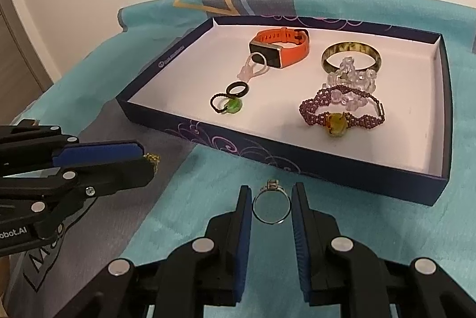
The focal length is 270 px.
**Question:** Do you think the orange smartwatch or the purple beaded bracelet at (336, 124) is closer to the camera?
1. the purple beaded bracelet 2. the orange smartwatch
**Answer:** 1

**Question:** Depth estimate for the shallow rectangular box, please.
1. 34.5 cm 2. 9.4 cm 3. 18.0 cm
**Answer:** 3

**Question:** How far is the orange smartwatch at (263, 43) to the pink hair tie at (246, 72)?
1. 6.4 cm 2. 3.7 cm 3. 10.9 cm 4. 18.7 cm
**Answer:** 2

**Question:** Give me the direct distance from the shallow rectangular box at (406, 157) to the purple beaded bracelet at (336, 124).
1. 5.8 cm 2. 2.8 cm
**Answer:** 1

